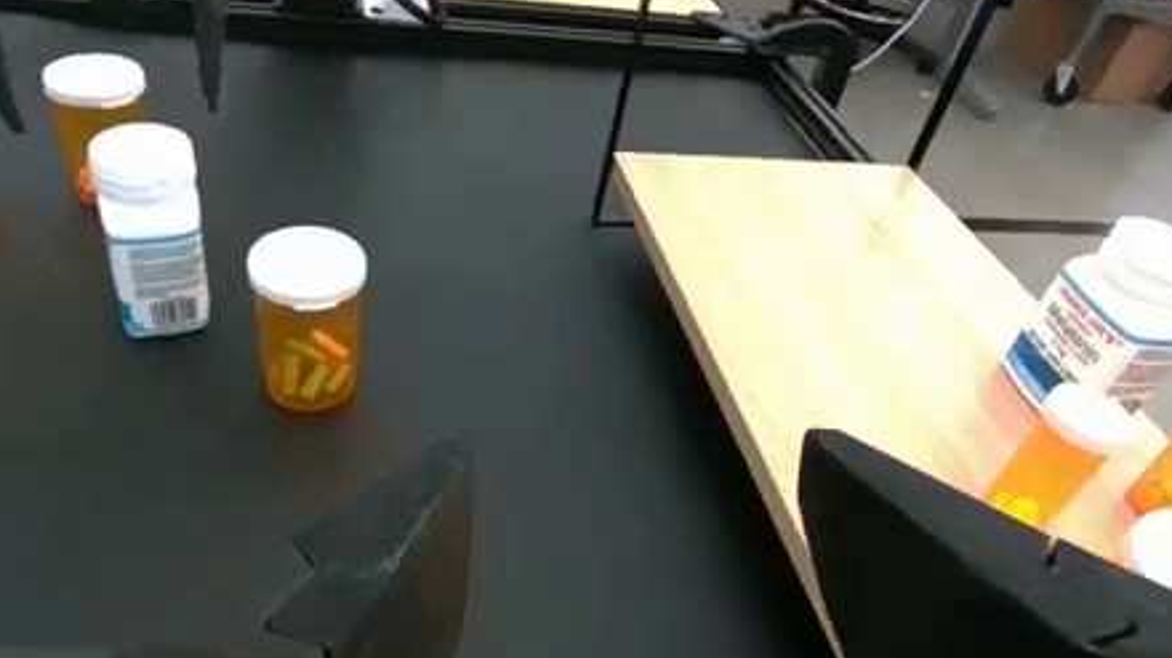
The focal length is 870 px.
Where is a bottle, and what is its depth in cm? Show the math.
Position in the image: (142, 150)
Edge pixels: (136, 124), (171, 335)
Size in pixels = sqrt((171 - 136)**2 + (335 - 124)**2) = 214 px
Actual size ~ 9.0 cm
Depth = focal length * actual size / size in pixels = 870 * 9.0 / 214 = 36.6 cm
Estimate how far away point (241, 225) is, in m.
0.453
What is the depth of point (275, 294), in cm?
32.4
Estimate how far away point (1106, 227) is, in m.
2.411
